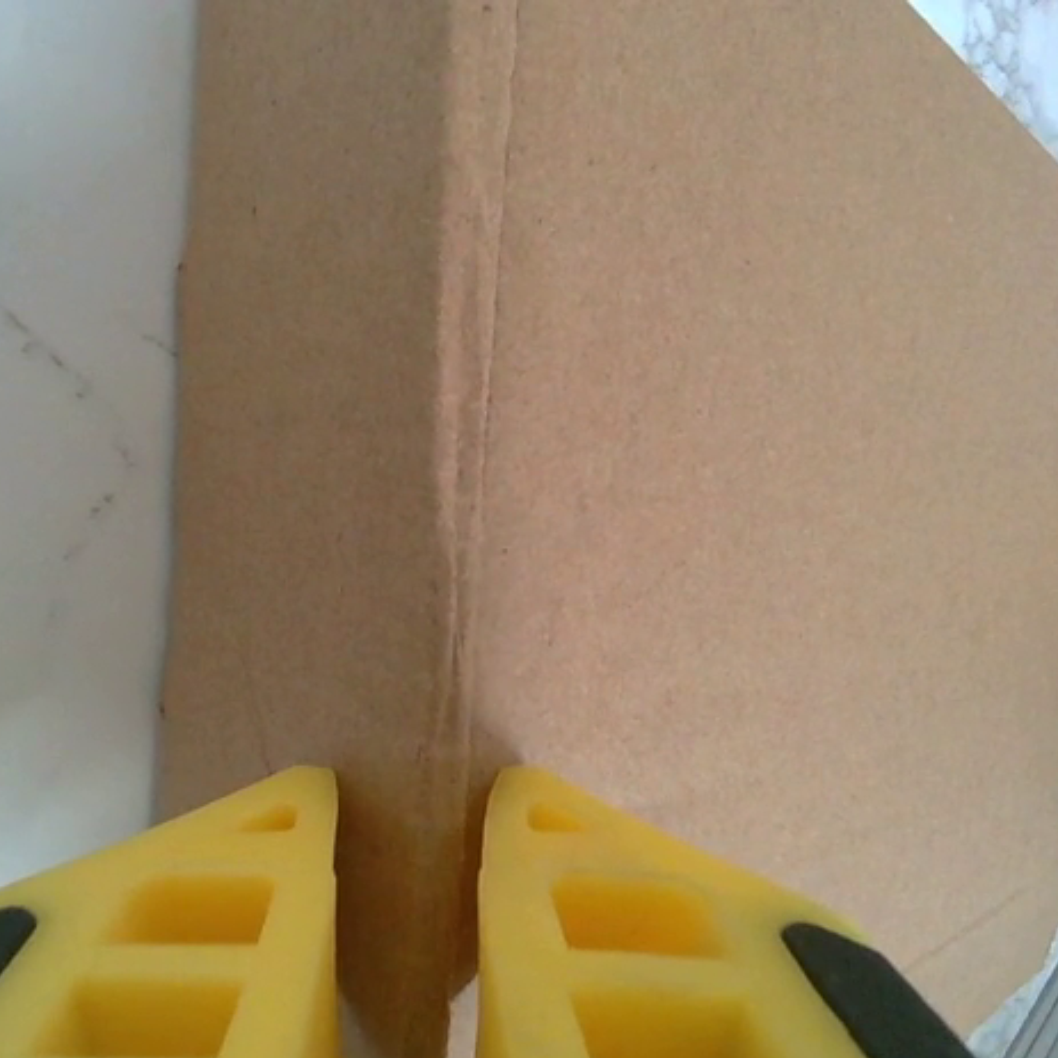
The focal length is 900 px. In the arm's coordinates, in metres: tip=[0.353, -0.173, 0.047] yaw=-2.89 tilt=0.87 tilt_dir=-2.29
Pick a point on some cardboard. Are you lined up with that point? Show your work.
Cardboard: at (659, 382)
Where the gripper would land if lowered vertically: (408, 823)
Gap right in the image ≈ 0.047 m
Gap up in the image ≈ 0.050 m
Image right, in the arm's axes = (cos(yaw), sin(yaw)) = (cos(-2.89), sin(-2.89)) = (-0.969, -0.249)
Image up, in the arm's axes = (-sin(yaw), cos(yaw)) = (0.249, -0.969)
Move = gap right · image right + gap up · image up = 0.047 · (-0.969, -0.249) + 0.050 · (0.249, -0.969) = (-0.033, -0.060) m
Target = tip + move = (0.353, -0.173) + (-0.033, -0.060) = (0.320, -0.233) m
Distance to move = √((-0.033)² + (-0.060)²) = 0.068 m
Lined up (within 0.02 m)? 0.068 ≥ 0.02, so no
